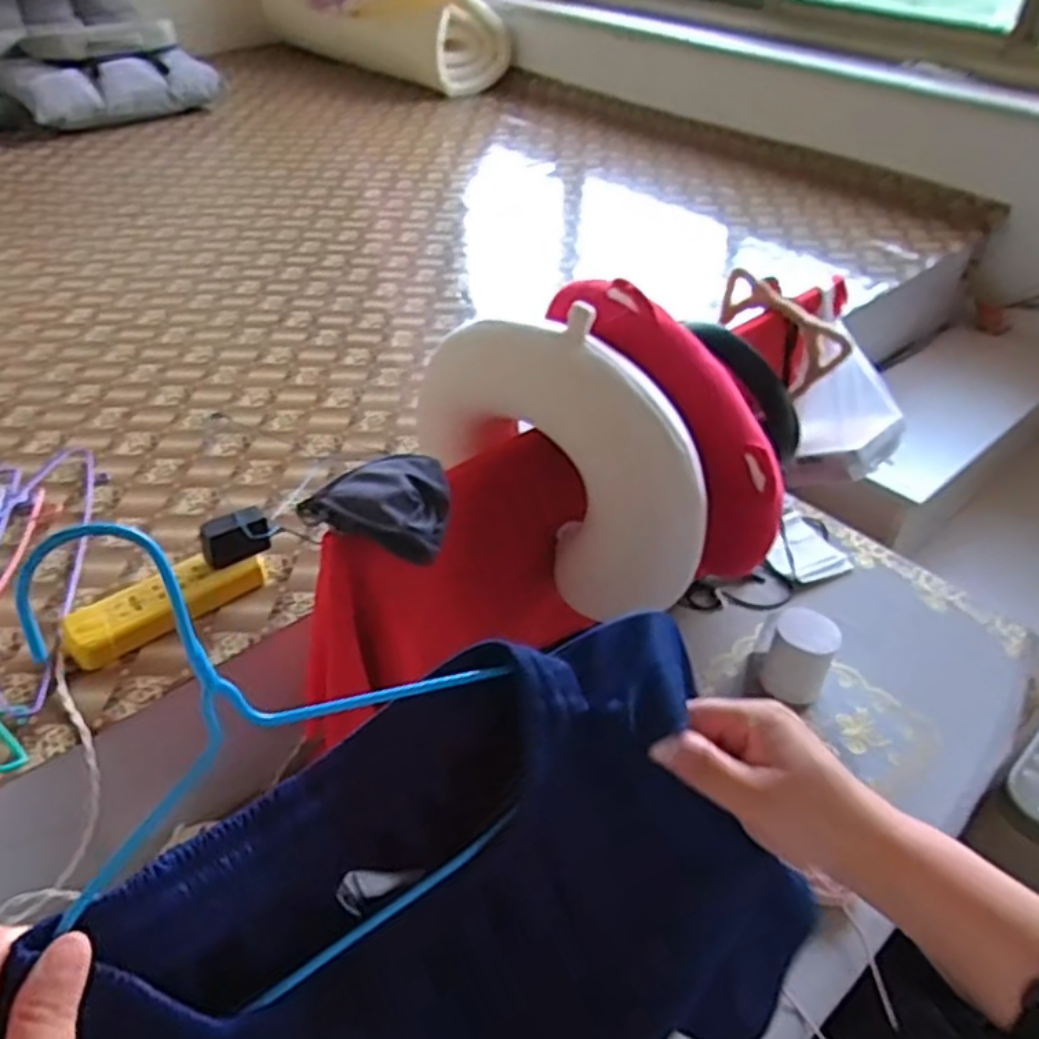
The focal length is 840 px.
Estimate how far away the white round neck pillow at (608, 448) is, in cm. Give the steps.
Opposite edges: (456, 329), (693, 580)
Real size ≈ 33.0 cm
Size in pixels = √((693 - 456)² + (580 - 329)²) = 345 px
Distance = focal length × real size / size in pixels = 840 × 33.0 / 345 = 80.3 cm
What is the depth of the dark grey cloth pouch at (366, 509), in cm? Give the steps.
Opposite edges: (296, 509), (449, 509)
Real size ≈ 12.4 cm
Size in pixels = 449 - 296 = 153 px
Distance = focal length × real size / size in pixels = 840 × 12.4 / 153 = 68.1 cm
